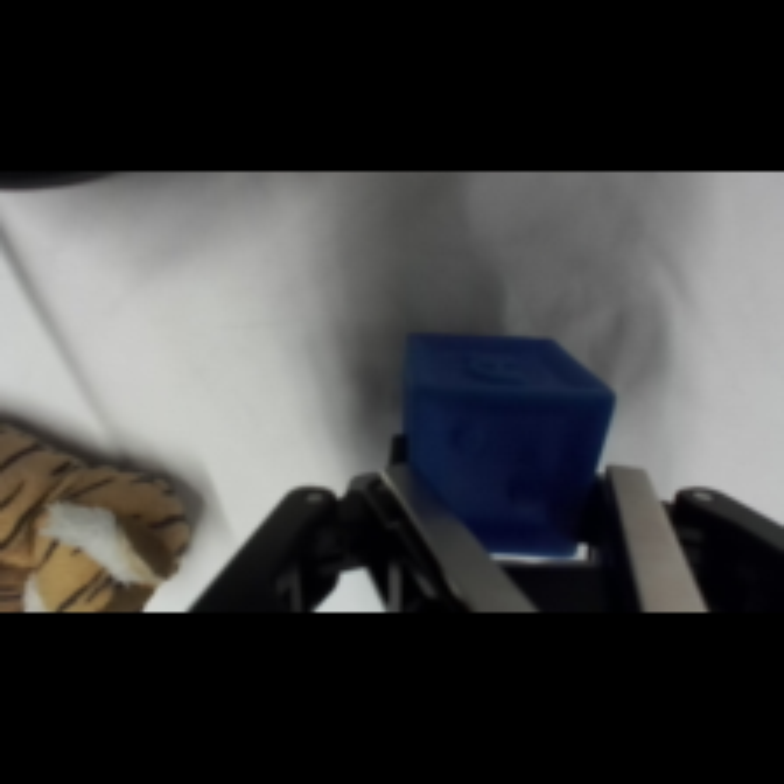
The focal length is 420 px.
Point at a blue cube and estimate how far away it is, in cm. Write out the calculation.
Position in the image: (509, 435)
Edges: (411, 446), (603, 446)
Span in pixels = 603 - 411 = 192 px
Physical span ≈ 5.2 cm
Distance from the camera = focal length * physical span / span in pixels = 420 * 5.2 / 192 = 11.4 cm
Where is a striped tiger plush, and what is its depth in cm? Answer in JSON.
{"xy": [75, 537], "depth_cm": 14.9}
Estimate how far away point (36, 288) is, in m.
0.163
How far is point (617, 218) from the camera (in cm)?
15.3
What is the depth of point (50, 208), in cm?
15.4
